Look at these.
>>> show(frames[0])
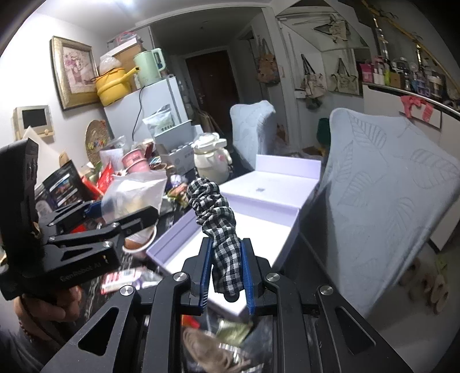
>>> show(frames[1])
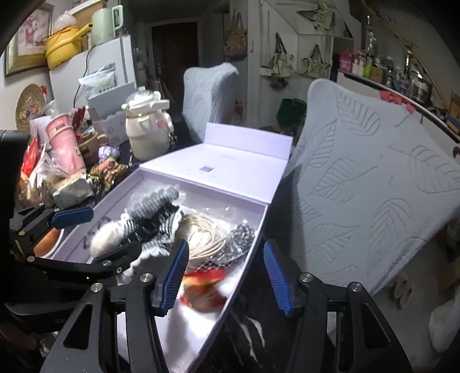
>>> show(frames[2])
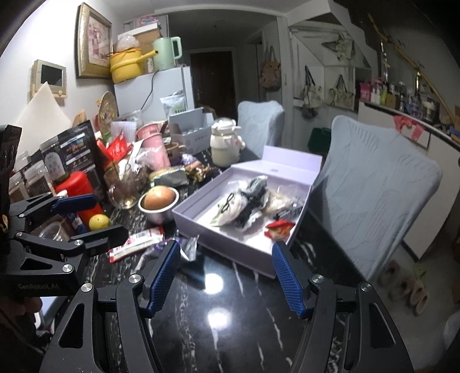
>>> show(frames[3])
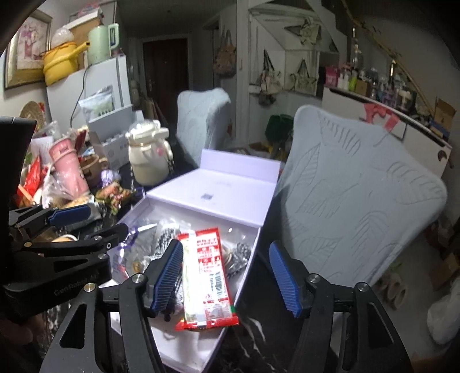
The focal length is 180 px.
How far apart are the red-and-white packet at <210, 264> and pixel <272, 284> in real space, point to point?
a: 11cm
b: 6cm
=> a: 11cm
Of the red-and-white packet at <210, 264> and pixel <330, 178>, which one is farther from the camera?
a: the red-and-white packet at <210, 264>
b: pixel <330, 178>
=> b: pixel <330, 178>
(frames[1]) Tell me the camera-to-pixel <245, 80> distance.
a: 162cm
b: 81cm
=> a: 162cm
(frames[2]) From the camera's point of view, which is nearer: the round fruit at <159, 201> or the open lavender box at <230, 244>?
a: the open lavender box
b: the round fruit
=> a: the open lavender box
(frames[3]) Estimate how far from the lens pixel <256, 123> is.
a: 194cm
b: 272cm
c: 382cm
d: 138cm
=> a: 194cm
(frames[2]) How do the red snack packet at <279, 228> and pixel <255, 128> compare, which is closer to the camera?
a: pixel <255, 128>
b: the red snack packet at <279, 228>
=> b: the red snack packet at <279, 228>
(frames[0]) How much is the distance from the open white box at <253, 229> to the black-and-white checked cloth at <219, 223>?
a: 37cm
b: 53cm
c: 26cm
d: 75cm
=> c: 26cm
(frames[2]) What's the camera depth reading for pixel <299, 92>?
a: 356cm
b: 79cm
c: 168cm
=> c: 168cm
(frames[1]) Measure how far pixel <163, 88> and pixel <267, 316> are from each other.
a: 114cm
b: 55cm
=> a: 114cm
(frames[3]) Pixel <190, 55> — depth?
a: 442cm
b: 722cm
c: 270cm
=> c: 270cm
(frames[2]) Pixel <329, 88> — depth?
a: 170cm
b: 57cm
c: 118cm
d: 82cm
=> a: 170cm
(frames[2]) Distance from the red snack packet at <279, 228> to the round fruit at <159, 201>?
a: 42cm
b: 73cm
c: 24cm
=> c: 24cm
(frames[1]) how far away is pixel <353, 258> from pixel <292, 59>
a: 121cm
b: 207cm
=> b: 207cm
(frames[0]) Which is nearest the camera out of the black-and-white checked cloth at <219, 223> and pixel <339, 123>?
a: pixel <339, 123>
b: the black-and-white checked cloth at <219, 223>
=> b: the black-and-white checked cloth at <219, 223>
